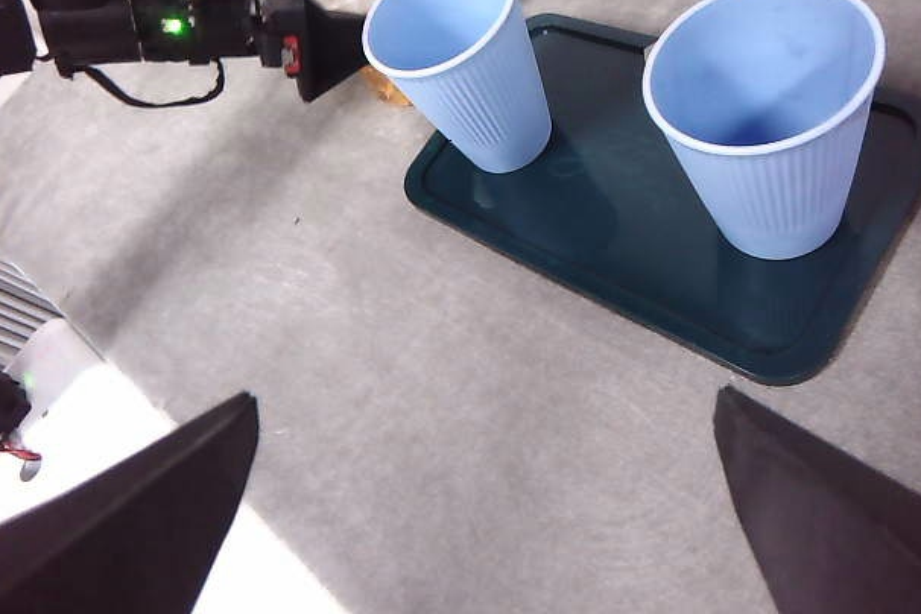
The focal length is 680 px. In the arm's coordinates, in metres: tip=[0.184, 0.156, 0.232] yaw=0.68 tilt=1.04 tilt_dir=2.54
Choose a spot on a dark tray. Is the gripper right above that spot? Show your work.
Dark tray: pixel (604, 215)
Where the gripper would land: (706, 585)
Offset right in the image: about -0.021 m
Offset up in the image: about 0.184 m
Image right, in the arm's axes = (cos(yaw), sin(yaw)) = (cos(0.68), sin(0.68)) = (0.778, 0.629)
Image up, in the arm's axes = (-sin(yaw), cos(yaw)) = (-0.629, 0.778)
Move = offset right * image right + offset up * image up = -0.021 * (0.778, 0.629) + 0.184 * (-0.629, 0.778) = (-0.132, 0.130) m
New position = tip + move = (0.184, 0.156) + (-0.132, 0.130) = (0.052, 0.286) m
Distance to move = sqrt((-0.132)^2 + 0.130^2) = 0.185 m
Lined up (within 0.02 m)? 0.185 >= 0.02, so no
